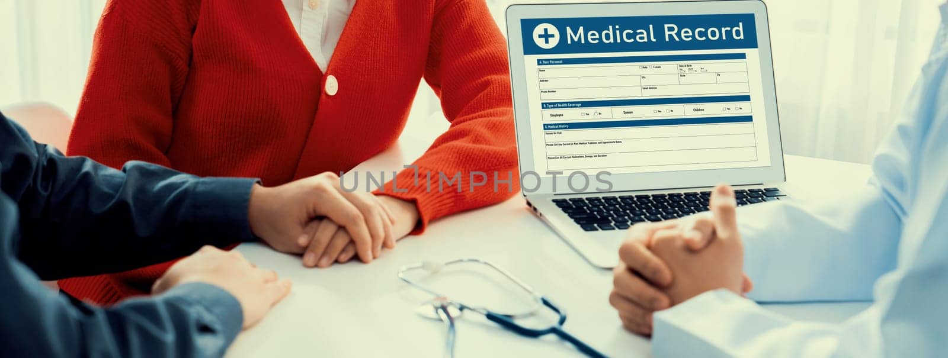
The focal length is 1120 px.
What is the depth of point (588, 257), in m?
1.165
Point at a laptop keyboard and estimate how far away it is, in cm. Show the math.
Location: (649, 206)
Opposite edges: (564, 212), (786, 195)
Apparent size = √((786 − 564)² + (212 − 195)²) = 223 px
Physical size ≈ 25.5 cm
Depth = focal length × physical size ÷ apparent size = 1120 × 25.5 ÷ 223 = 128.1 cm
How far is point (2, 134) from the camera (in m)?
1.172
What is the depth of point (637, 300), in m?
1.017
